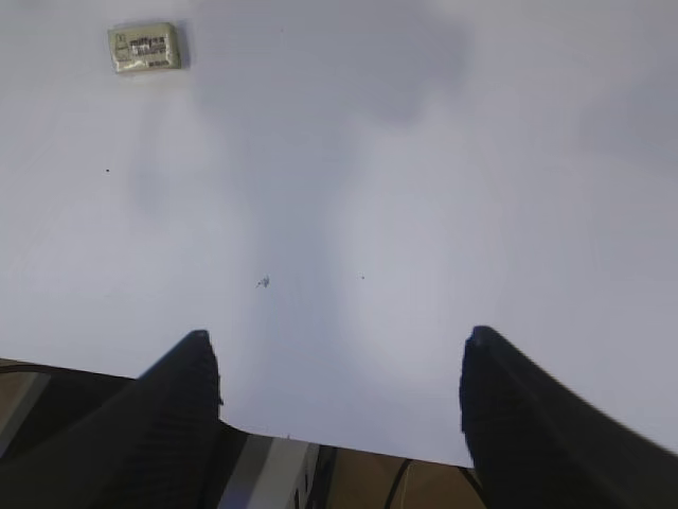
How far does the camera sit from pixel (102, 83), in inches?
approximately 11 inches
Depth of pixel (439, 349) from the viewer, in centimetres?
approximately 30 centimetres
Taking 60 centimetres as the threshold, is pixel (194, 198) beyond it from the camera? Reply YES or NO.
NO
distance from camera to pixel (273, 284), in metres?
approximately 0.30 metres
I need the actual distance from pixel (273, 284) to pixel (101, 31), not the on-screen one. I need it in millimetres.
approximately 164 millimetres
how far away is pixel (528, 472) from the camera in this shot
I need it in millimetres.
approximately 84 millimetres
